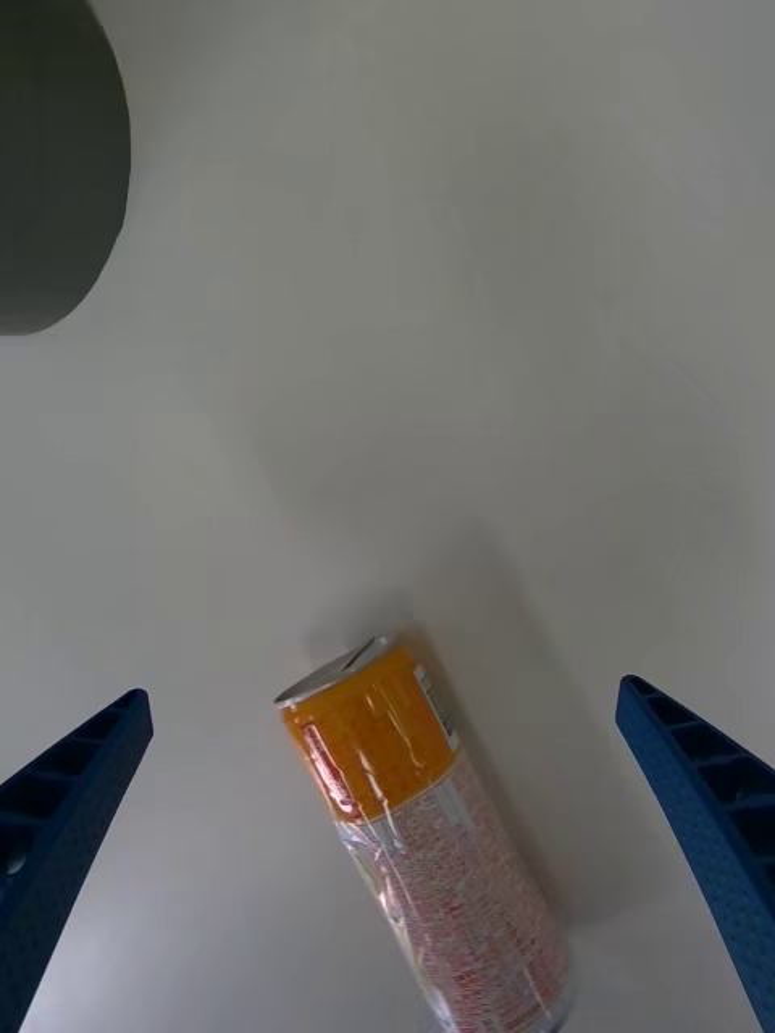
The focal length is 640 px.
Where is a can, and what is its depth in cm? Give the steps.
Position in the image: (423, 835)
Opposite edges: (367, 884), (500, 817)
Size in the image = √((500 - 367)² + (884 - 817)²) = 149 px
Physical size ≈ 4.9 cm
Distance = focal length · physical size / size in the image = 640 · 4.9 / 149 = 21.0 cm
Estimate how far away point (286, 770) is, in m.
0.276
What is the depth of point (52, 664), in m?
0.331
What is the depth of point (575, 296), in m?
0.201
